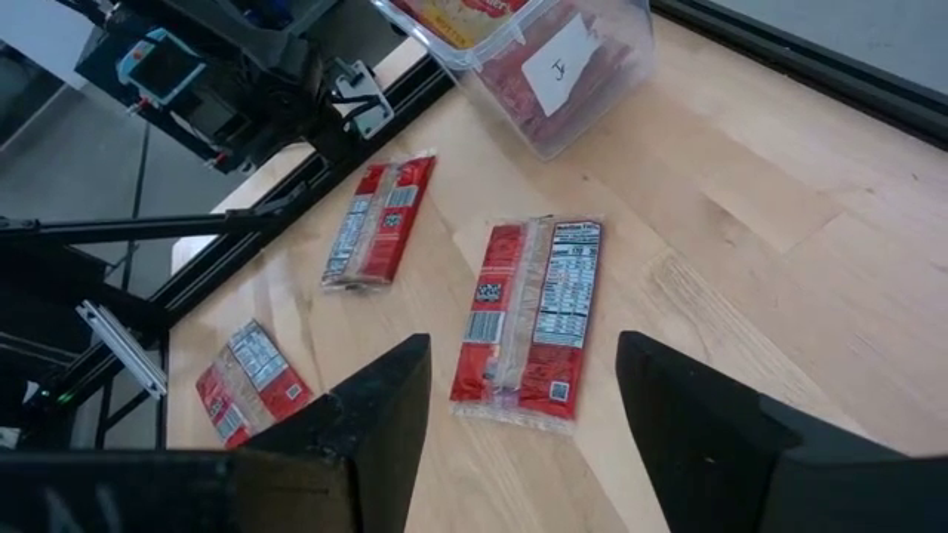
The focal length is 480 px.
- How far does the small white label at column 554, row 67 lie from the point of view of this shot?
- 38.3 cm
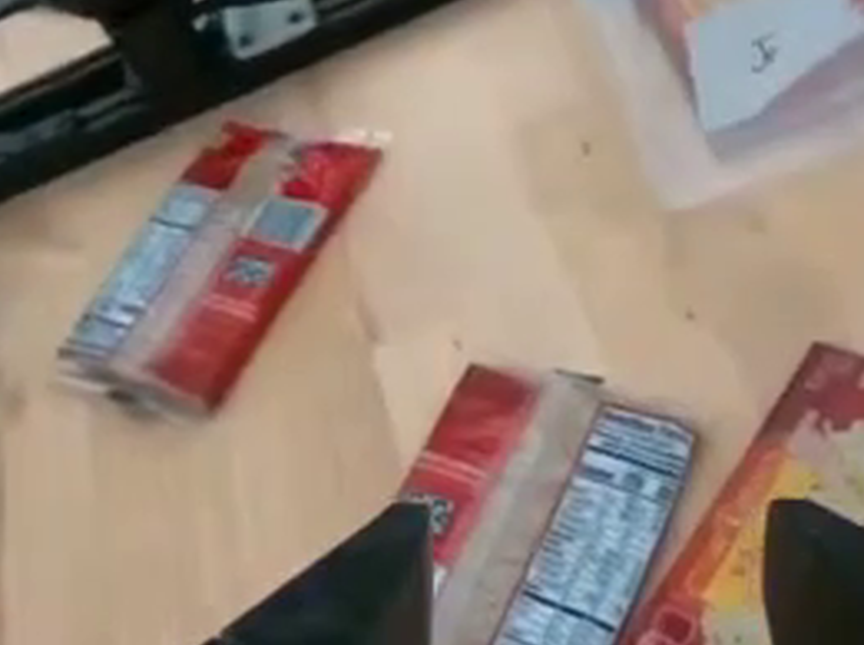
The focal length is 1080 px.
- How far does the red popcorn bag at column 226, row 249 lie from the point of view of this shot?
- 52.6 cm
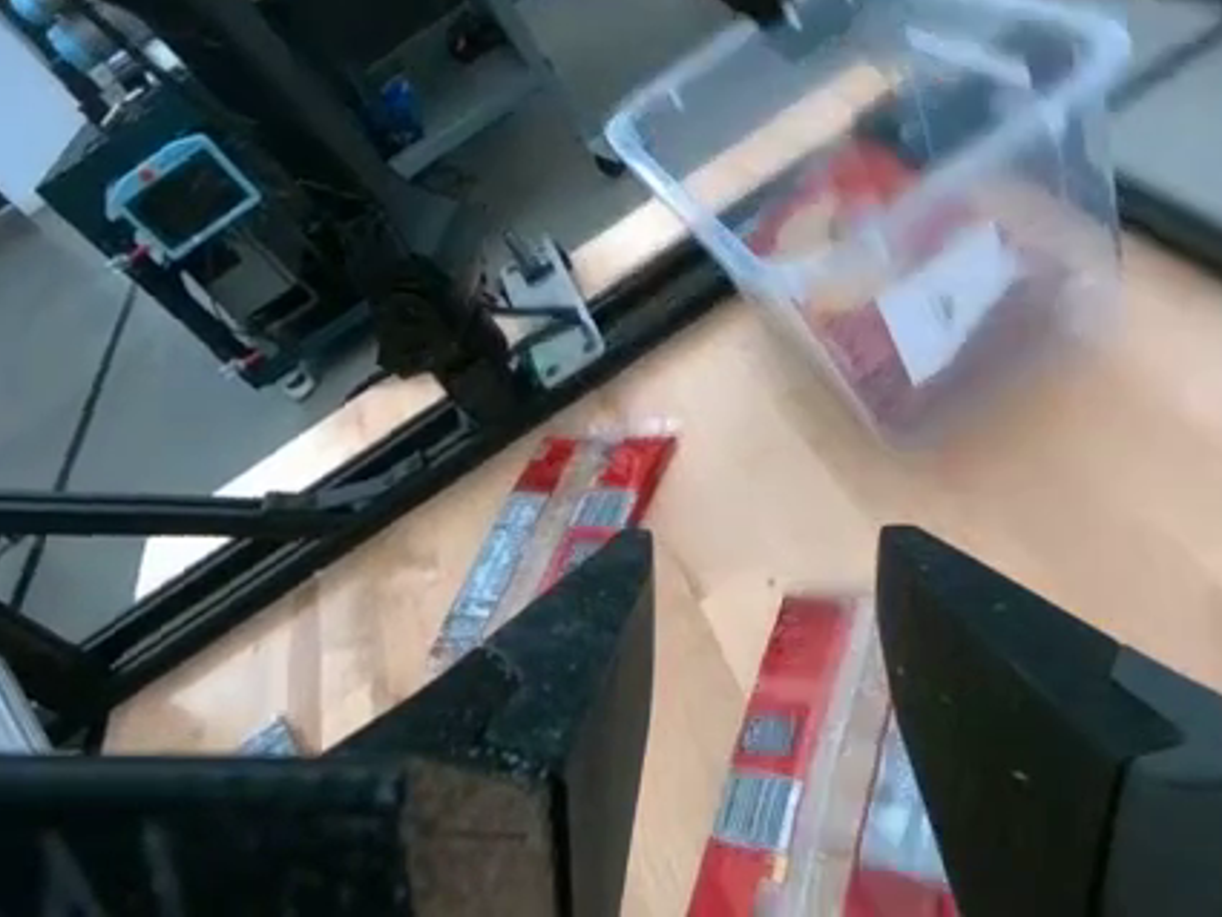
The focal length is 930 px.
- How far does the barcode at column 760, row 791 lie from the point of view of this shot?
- 37.4 cm
